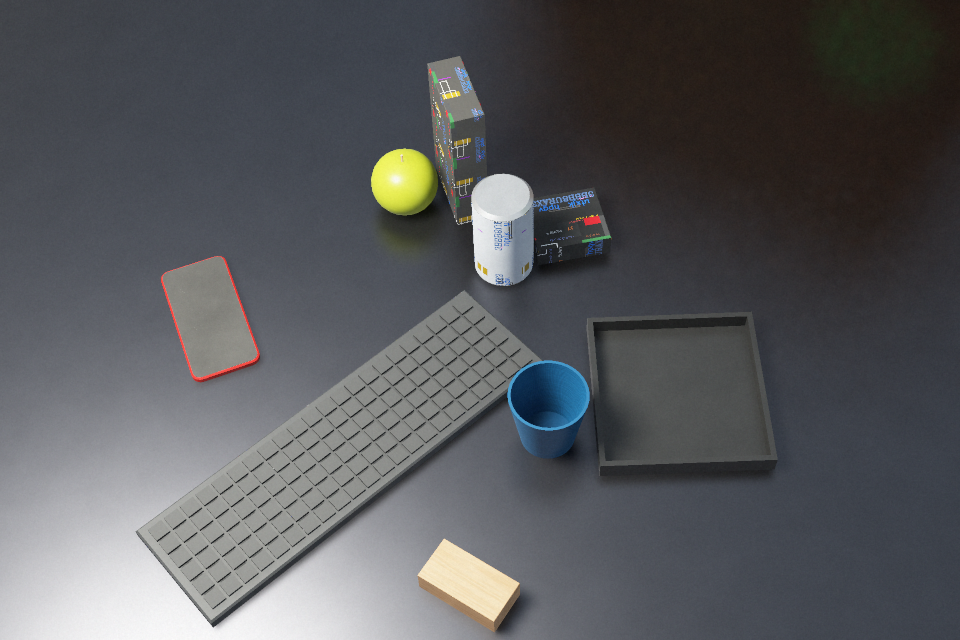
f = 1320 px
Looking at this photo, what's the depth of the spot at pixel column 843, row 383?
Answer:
Around 1.39 m.
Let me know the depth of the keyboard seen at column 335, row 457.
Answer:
Close to 1.34 m.
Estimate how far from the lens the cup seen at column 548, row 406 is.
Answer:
1.38 m.
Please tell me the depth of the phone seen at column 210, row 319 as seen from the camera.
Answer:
That's 1.46 m.
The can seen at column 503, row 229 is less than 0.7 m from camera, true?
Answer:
no
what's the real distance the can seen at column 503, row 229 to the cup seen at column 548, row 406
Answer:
Around 0.19 m, point to point.
